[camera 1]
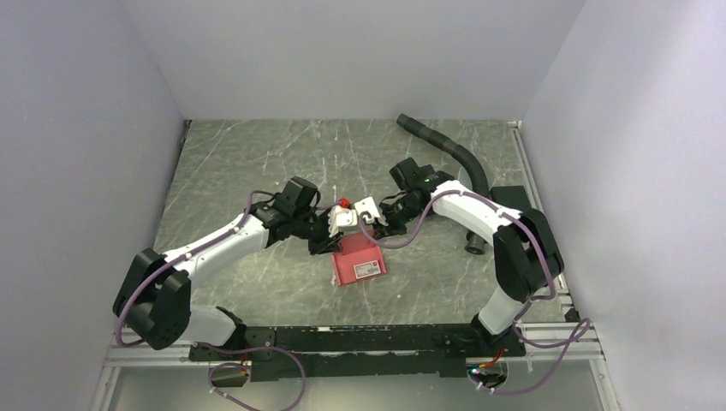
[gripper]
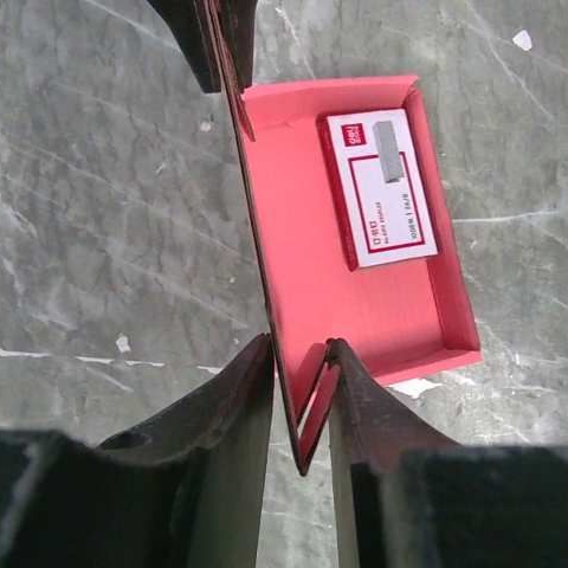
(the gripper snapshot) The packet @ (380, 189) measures 40 mm across.
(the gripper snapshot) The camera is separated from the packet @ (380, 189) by 227 mm.
